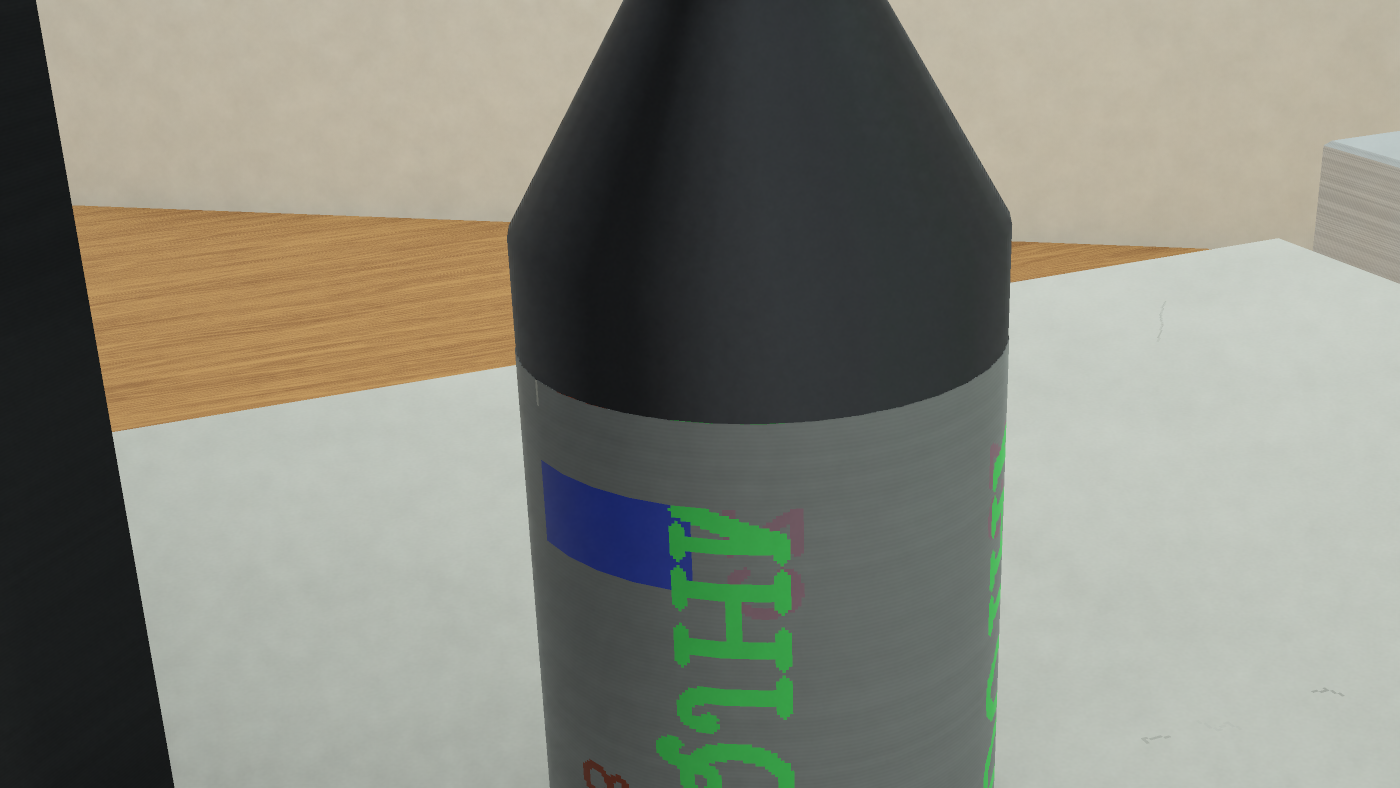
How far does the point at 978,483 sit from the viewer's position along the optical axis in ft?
0.616

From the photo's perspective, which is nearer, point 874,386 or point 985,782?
point 874,386

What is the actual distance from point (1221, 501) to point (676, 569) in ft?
0.618

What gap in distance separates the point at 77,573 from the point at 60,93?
10.599 feet

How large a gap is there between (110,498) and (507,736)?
4.20 inches

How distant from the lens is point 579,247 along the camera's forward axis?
0.175m

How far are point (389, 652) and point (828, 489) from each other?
0.456 ft

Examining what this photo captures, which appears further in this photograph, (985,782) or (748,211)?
(985,782)

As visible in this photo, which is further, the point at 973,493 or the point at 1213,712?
the point at 1213,712

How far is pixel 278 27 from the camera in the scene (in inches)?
117.59

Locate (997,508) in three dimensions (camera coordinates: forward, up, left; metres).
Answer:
(0.195, -0.013, -0.034)

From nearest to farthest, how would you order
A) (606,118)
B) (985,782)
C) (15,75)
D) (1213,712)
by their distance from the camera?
(15,75) < (606,118) < (985,782) < (1213,712)

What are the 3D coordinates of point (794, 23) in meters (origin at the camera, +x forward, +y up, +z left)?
(0.172, 0.037, -0.010)

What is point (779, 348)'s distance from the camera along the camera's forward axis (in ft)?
0.555

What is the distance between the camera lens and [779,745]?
7.33 inches

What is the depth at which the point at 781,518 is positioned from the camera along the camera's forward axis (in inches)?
6.93

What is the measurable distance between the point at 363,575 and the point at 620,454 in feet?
0.505

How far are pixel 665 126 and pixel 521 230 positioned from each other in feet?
0.074

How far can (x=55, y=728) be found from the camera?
6.71 inches

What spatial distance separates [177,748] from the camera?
0.876 ft

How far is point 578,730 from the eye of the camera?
199 millimetres

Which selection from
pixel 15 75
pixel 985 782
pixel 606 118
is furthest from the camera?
pixel 985 782

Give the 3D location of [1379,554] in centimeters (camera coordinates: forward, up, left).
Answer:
(31.3, -3.0, -12.5)
